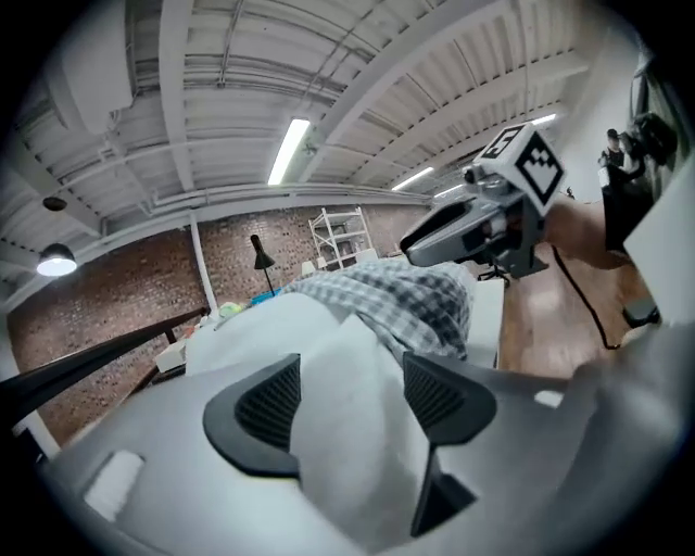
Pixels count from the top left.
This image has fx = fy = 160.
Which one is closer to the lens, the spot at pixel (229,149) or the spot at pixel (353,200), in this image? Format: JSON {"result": "spot at pixel (229,149)"}
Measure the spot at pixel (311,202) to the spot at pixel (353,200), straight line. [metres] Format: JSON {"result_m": 1.24}
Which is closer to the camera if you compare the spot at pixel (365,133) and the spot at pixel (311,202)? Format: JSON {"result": "spot at pixel (365,133)"}
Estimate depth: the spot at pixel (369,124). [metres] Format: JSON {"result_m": 2.12}
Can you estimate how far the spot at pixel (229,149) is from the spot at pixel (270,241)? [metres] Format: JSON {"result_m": 1.66}
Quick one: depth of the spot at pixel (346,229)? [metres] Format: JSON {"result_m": 3.90}
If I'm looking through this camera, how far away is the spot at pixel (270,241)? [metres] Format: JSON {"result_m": 2.84}
